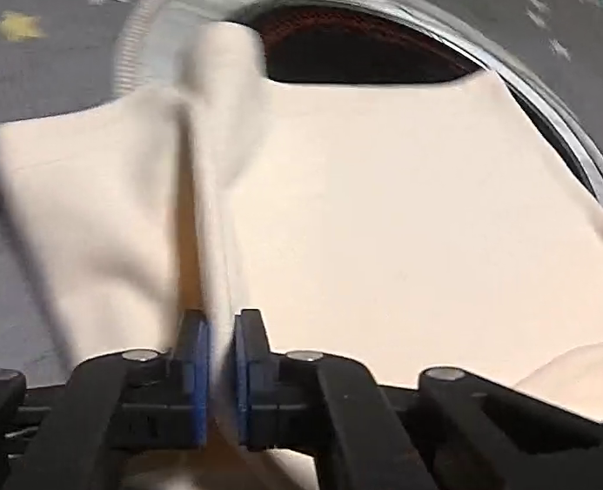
Input: Is the point at x=213, y=288 at a shallower depth than the point at x=277, y=128? Write 1 for yes and 0 for no.
Output: 1
Input: Quick one: depth of the point at x=151, y=379 in millimetres? No need to be exact.
Output: 107
Input: Between the point at x=277, y=128 and the point at x=213, y=288, how far is it in millimetres? No need to be exact.
Output: 120
Input: Determine whether the point at x=579, y=169 is positioned at a distance of less than 250 millimeters from the camera. Write 1 for yes and 0 for no.
Output: 0
Input: If I'm looking through this camera, how far away is the point at x=120, y=46 in millimetres? No need to be exact.
Output: 272
Input: Please identify which of the point at x=254, y=389 and the point at x=524, y=327 is nearest the camera.
Output: point at x=254, y=389
Input: Distance from the point at x=120, y=46 to the point at x=254, y=389 in millimetres? No need to be exact.
Output: 211
